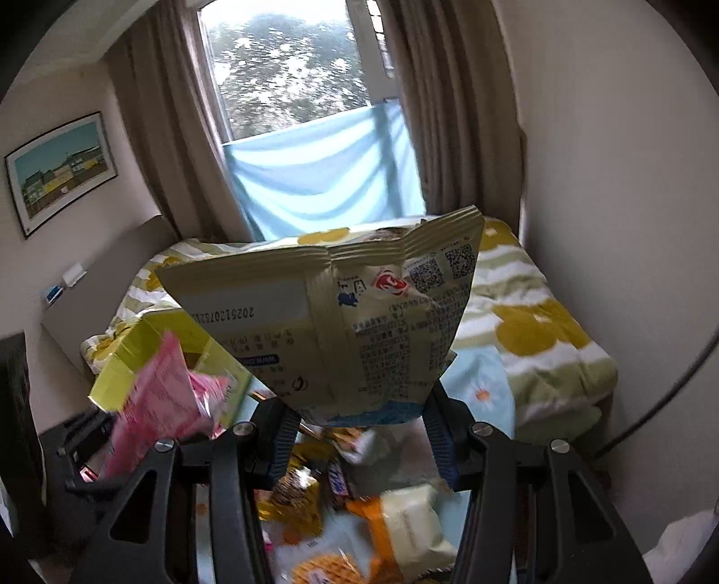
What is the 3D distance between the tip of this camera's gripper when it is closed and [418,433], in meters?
0.214

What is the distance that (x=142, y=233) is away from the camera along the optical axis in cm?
126.5

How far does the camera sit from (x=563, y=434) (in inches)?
18.64

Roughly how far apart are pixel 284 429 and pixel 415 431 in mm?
259

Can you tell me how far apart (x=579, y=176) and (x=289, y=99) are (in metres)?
1.421

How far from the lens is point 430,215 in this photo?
130.3 centimetres

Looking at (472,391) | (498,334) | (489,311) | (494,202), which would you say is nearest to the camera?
(472,391)

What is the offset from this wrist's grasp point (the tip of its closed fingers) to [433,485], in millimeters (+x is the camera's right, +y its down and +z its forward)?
(85, 173, 141)

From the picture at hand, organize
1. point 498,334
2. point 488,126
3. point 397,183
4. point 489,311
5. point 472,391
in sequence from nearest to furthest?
point 472,391, point 498,334, point 489,311, point 488,126, point 397,183

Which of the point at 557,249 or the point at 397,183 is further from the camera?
the point at 397,183

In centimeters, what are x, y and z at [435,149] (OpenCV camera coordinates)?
(34.0, -71.9, 107.3)

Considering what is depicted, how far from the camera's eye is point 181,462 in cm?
6.0

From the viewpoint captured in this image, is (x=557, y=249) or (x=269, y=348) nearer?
(x=269, y=348)

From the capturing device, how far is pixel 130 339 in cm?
45.9

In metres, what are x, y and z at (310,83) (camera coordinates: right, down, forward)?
(-0.266, -1.198, 1.096)

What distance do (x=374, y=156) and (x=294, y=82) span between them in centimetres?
63.5

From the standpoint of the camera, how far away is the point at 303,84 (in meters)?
1.099

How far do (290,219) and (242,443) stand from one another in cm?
168.2

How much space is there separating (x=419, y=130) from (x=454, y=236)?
4.145 feet

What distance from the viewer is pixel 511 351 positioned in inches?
21.15

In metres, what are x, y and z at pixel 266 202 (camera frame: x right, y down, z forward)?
(-0.578, -0.647, 1.541)

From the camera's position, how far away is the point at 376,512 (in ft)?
0.737

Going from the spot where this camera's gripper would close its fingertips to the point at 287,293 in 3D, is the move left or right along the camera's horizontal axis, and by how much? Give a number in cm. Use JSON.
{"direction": "left", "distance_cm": 2.0}

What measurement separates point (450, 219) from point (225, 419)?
426 millimetres

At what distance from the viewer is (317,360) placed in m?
0.077

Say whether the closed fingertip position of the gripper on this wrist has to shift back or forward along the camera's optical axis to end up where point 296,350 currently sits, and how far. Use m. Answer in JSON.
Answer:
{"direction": "back", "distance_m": 0.054}

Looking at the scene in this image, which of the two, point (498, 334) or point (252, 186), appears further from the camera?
point (252, 186)
